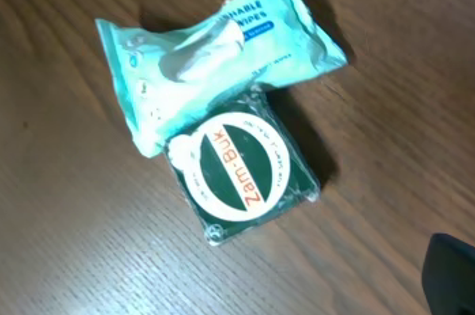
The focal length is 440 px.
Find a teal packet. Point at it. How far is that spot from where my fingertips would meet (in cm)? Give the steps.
Where the fingertips would meet: at (185, 285), depth ≈ 9.5 cm
Teal packet: at (261, 44), depth ≈ 21.8 cm
Forward = object depth - fingertip depth = 21.8 - 9.5 = 12.3 cm
Right of the fingertips ≈ 3.7 cm
Down from the fingertips ≈ -7.4 cm
Total distance = √(forward² + right² + down²) = √(12.3² + 3.7² + (-7.4)²) = 14.8 cm
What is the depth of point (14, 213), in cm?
29.2
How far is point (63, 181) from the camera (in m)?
0.284
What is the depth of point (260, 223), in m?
0.221
